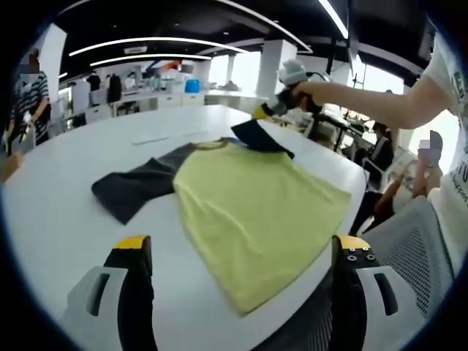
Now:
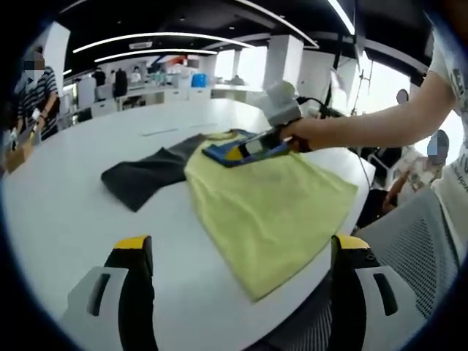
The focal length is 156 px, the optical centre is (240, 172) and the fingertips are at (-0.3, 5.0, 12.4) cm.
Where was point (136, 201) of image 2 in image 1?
[125, 214]
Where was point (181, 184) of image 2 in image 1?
[170, 196]
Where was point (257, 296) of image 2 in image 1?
[244, 310]
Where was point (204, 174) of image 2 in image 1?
[192, 185]
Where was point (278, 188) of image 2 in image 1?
[268, 199]
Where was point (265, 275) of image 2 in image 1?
[253, 289]
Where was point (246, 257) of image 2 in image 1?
[234, 271]
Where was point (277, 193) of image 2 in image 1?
[266, 204]
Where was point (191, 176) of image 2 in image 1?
[180, 188]
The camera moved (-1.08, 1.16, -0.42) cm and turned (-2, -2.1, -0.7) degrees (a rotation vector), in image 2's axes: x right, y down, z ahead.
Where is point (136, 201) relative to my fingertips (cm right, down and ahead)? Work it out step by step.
Same point in image 1: (125, 214)
Lens distortion: too large to triangulate
Estimated depth ≈ 21.7 cm
Right of the camera ≈ -17.7 cm
Down from the camera ≈ 4.9 cm
Offset = (right, down, depth) - fingertips = (-17.7, 4.9, 21.7) - (-0.3, 5.0, 12.4) = (-17.4, -0.1, 9.3) cm
Between the fingers? no
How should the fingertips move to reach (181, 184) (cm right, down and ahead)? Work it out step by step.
Same point in image 1: (170, 196)
Lens distortion: small
Without the rotation = (170, 196) rotated by (2, 2.1, 0.7) degrees = (177, 189)
Shift in y = 189 - 184 = 5 px, too small to triangulate
Estimated depth ≈ 27.2 cm
Right of the camera ≈ -10.9 cm
Down from the camera ≈ 2.2 cm
Offset = (right, down, depth) - fingertips = (-10.9, 2.2, 27.2) - (-0.3, 5.0, 12.4) = (-10.6, -2.8, 14.8) cm
Between the fingers? no
